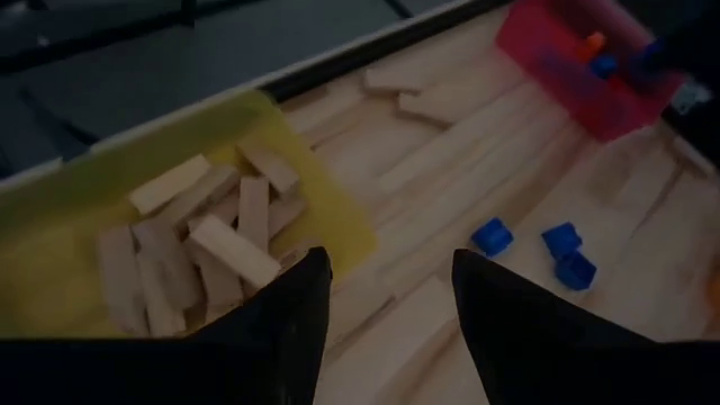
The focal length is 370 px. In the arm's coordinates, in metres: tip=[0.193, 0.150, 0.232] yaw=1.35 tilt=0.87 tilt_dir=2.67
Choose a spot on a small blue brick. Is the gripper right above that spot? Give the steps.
Small blue brick: pixel (491, 237)
Going straight down, the gripper lands at: (299, 354)
Gap right in the image ≈ 0.194 m
Gap up in the image ≈ 0.119 m
Image right, in the arm's axes = (cos(yaw), sin(yaw)) = (cos(1.35), sin(1.35)) = (0.219, 0.976)
Image up, in the arm's axes = (-sin(yaw), cos(yaw)) = (-0.976, 0.219)
Move = gap right * image right + gap up * image up = 0.194 * (0.219, 0.976) + 0.119 * (-0.976, 0.219) = (-0.074, 0.215) m
New position = tip + move = (0.193, 0.150) + (-0.074, 0.215) = (0.119, 0.365) m
Length of the move = sqrt((-0.074)^2 + 0.215^2) = 0.227 m
Lined up (within 0.02 m)? 0.227 >= 0.02, so no
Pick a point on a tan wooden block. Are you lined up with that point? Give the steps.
Tan wooden block: pixel (124, 297)
Going straight down, the gripper lands at: (299, 354)
Gap right in the image ≈ -0.138 m
Gap up in the image ≈ 0.034 m
Image right, in the arm's axes = (cos(yaw), sin(yaw)) = (cos(1.35), sin(1.35)) = (0.219, 0.976)
Image up, in the arm's axes = (-sin(yaw), cos(yaw)) = (-0.976, 0.219)
Move = gap right * image right + gap up * image up = -0.138 * (0.219, 0.976) + 0.034 * (-0.976, 0.219) = (-0.063, -0.127) m
New position = tip + move = (0.193, 0.150) + (-0.063, -0.127) = (0.130, 0.023) m
Length of the move = sqrt((-0.063)^2 + (-0.127)^2) = 0.142 m
Lined up (within 0.02 m)? 0.142 >= 0.02, so no
